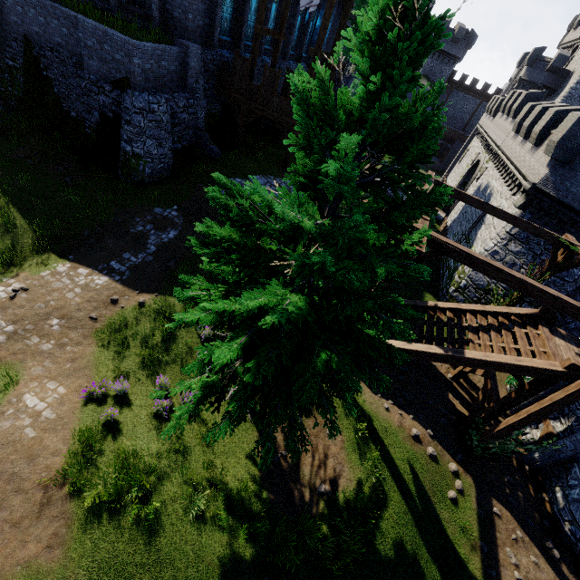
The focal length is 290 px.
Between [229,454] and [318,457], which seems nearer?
[229,454]

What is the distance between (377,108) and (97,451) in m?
10.1

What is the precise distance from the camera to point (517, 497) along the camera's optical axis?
1054cm

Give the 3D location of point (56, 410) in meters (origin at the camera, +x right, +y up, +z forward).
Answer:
(-6.83, -3.52, 8.49)

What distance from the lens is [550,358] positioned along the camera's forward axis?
32.6 feet

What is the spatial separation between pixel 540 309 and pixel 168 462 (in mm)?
14396

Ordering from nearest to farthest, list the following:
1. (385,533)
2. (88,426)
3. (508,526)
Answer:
(88,426)
(385,533)
(508,526)

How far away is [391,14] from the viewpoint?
127 inches

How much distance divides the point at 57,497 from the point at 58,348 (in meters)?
5.04

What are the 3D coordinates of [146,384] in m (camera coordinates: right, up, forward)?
(-4.88, -3.21, 9.84)

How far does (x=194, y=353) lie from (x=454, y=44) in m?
59.9

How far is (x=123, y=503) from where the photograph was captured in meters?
7.16

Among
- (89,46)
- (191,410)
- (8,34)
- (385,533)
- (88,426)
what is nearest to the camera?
(191,410)

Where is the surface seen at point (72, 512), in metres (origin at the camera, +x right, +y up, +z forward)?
(-5.13, -5.24, 6.83)

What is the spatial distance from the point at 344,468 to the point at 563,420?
9878 mm

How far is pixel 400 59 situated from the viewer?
3.23 m

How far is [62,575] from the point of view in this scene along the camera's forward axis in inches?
243

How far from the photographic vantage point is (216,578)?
6902 millimetres

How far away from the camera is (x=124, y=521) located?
6.93 meters

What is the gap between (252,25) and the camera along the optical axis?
20.8m

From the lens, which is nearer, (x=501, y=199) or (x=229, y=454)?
(x=229, y=454)

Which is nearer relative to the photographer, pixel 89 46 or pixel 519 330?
pixel 519 330

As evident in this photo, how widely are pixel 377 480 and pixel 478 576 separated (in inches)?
148
